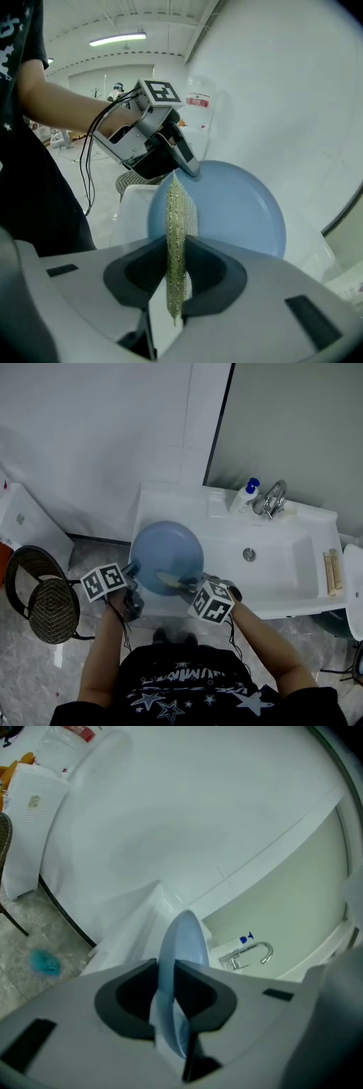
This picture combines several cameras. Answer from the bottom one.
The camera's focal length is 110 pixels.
| lens-to-spot at column 153, row 908 distance | 28 cm |
| deeper object, the spot at column 157, row 854 vs the spot at column 131, row 923 | The spot at column 157, row 854 |
| est. distance the spot at column 157, row 854 to the spot at column 106, row 839 | 25 cm |
| measured distance the spot at column 131, row 923 to the spot at column 183, row 832 | 36 cm |
